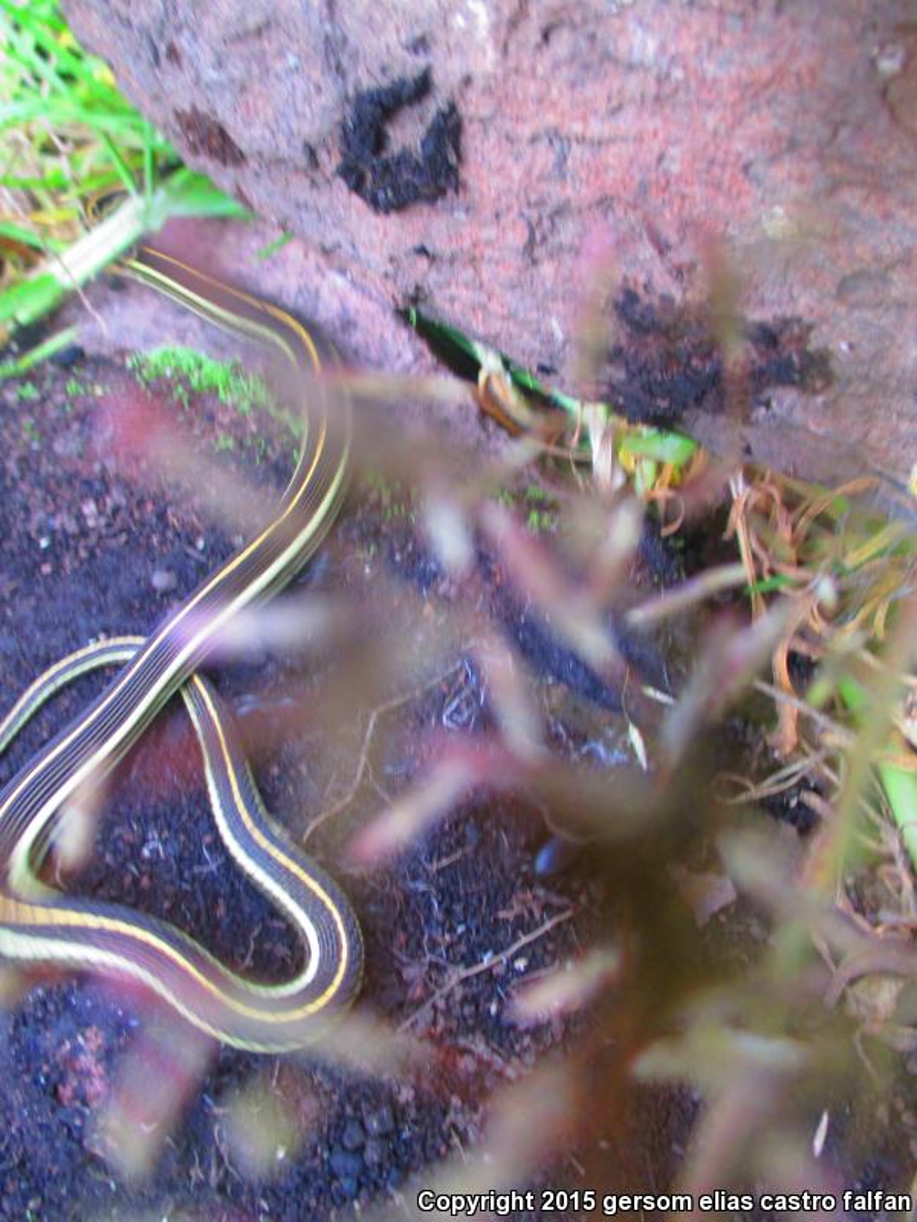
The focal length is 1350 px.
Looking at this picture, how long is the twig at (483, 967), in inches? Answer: 1.9in.
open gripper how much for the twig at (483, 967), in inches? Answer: 0.1in.
